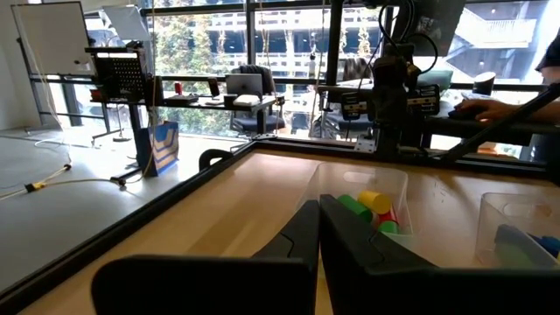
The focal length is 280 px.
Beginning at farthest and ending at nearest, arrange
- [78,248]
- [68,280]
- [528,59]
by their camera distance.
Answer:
1. [528,59]
2. [78,248]
3. [68,280]

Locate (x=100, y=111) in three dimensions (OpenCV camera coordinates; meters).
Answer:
(-2.422, -0.647, 3.728)

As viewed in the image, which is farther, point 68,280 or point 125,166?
point 125,166

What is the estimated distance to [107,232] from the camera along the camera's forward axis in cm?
39.1

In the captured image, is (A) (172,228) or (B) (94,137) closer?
(A) (172,228)

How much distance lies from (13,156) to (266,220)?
13.880 ft

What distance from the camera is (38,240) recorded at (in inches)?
73.09

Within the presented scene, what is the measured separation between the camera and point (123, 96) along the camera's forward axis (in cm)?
229.8

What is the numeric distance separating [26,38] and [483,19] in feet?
15.08

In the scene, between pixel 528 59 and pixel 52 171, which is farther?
pixel 52 171

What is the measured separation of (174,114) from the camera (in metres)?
3.38

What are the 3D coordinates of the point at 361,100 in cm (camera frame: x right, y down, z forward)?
(16.4, -12.5, 58.7)

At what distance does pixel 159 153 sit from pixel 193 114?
0.72 m

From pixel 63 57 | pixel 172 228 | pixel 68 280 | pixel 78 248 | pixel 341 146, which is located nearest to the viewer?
pixel 68 280

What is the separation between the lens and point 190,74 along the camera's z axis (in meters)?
3.29

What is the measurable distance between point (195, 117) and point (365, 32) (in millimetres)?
2159

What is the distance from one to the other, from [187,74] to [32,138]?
2.37 meters

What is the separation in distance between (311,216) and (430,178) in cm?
61.0

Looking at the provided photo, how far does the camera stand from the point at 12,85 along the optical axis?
3.68 metres

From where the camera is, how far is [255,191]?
1.787 feet

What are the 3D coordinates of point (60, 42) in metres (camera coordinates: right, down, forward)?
(-2.480, -1.318, 3.131)

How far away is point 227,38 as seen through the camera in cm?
309.1

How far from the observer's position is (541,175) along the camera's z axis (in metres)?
0.64
